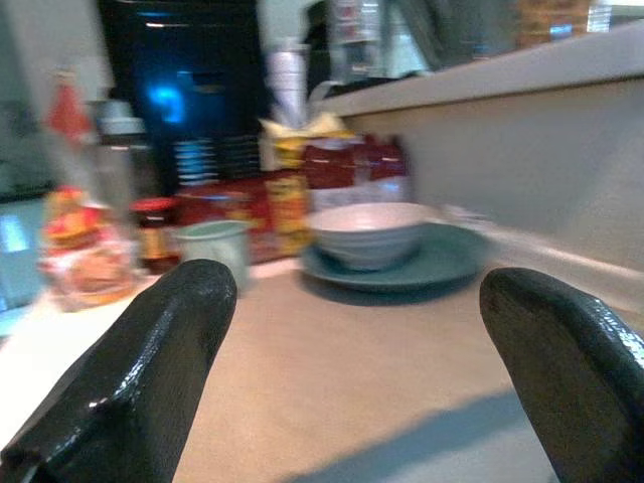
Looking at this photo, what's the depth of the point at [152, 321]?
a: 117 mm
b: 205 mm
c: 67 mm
c
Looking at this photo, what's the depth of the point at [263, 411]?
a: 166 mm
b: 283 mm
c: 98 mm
b
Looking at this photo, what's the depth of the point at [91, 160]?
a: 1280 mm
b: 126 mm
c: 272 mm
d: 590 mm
d
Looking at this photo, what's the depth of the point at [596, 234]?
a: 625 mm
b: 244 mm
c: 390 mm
c
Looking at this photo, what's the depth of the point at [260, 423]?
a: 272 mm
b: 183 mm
a
